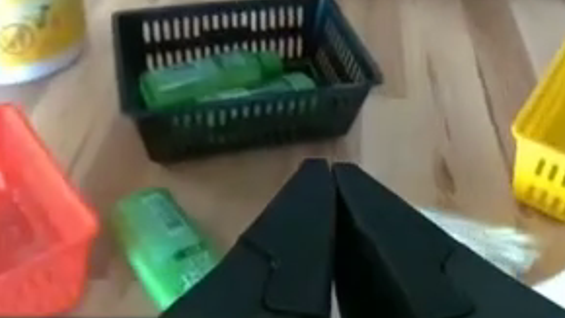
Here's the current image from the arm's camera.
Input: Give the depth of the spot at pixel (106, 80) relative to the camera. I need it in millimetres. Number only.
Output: 459
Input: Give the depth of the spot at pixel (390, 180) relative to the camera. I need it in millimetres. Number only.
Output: 398
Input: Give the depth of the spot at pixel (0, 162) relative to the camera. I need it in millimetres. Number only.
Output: 358
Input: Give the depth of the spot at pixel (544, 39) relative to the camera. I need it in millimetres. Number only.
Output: 525
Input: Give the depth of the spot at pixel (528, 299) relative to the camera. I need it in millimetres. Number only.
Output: 65
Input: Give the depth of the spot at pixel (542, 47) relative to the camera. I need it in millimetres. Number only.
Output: 517
